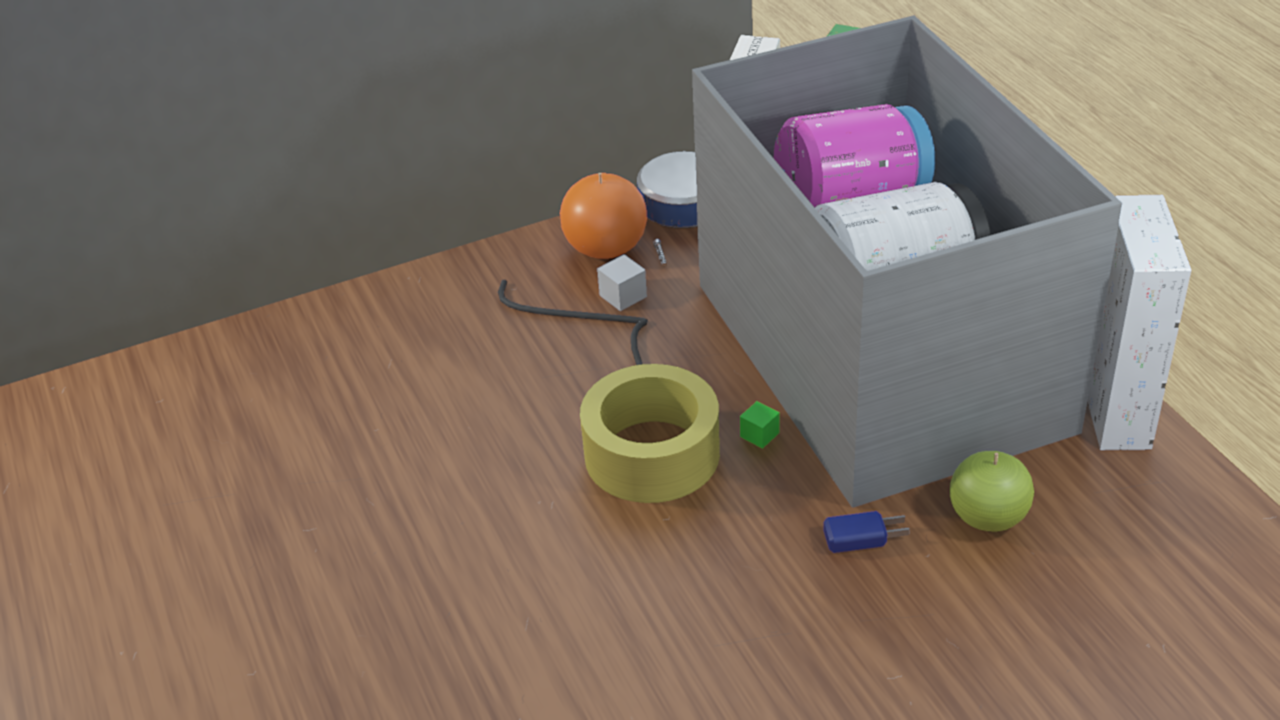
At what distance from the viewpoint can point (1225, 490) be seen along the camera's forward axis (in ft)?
3.862

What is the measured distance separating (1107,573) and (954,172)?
0.366 meters

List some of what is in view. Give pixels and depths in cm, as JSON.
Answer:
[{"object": "charger", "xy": [860, 531], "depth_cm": 114.4}]

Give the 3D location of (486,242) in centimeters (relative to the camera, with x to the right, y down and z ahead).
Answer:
(-14.4, -11.0, 146.8)

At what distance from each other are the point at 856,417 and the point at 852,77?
1.109 ft

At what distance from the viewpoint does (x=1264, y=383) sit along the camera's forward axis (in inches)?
88.24

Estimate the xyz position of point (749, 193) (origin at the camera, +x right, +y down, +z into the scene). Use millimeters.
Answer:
(84, -128, 1209)

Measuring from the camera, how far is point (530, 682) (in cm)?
107.6

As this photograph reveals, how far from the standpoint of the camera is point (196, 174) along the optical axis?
5.231 ft

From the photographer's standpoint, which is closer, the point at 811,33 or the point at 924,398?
the point at 924,398

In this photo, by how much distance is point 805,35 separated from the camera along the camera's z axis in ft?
10.067

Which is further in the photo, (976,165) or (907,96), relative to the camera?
(907,96)

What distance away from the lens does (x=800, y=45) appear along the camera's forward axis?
1277 mm

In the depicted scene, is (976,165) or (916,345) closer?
(916,345)

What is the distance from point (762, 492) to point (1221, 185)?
1.707 metres

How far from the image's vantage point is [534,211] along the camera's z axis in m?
1.804

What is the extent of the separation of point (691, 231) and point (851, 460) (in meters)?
0.378

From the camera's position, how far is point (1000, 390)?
1.164 m
